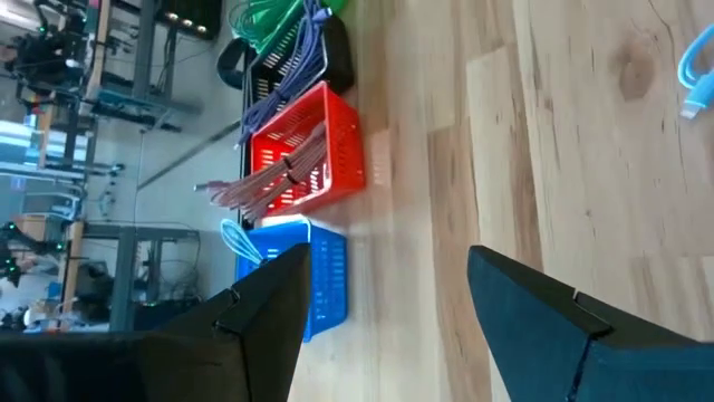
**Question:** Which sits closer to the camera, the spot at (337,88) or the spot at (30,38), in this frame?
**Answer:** the spot at (337,88)

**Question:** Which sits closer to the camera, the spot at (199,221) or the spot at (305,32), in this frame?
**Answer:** the spot at (305,32)

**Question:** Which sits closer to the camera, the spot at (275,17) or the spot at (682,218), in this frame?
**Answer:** the spot at (682,218)

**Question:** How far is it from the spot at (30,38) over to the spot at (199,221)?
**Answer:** 83.7 in

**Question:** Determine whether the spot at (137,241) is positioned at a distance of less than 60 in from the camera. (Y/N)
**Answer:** N

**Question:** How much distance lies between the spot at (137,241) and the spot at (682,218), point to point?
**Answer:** 130.4 in

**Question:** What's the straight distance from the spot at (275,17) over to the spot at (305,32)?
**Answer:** 3.1 in

